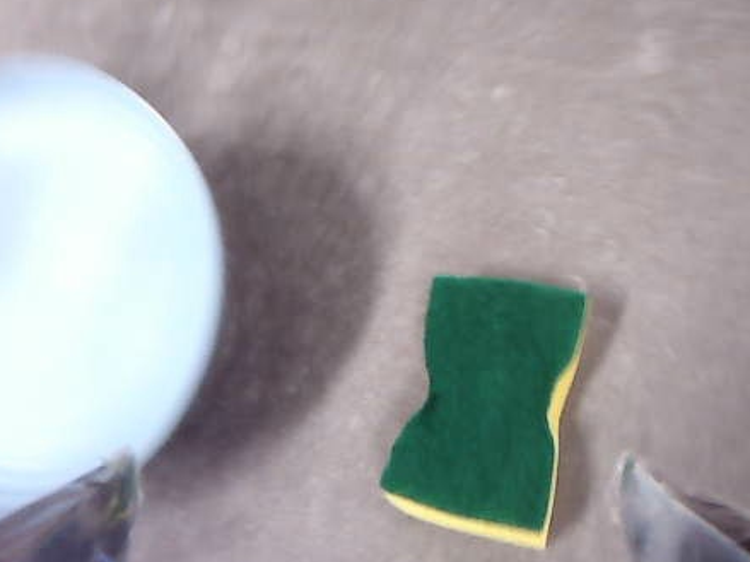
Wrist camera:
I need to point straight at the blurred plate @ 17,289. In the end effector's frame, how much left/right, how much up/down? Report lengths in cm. The in-plane displacement from the gripper axis to the blurred plate @ 17,289 amounts to 17cm to the left and 4cm down.
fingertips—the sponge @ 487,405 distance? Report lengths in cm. From the end effector fingertips to the sponge @ 487,405 it is 18cm.
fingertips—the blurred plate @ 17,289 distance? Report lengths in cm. From the end effector fingertips to the blurred plate @ 17,289 it is 29cm.
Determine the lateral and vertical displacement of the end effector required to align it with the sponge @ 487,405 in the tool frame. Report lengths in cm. The alignment correction needed for the sponge @ 487,405 in the gripper frame is 4cm to the right and 7cm down.
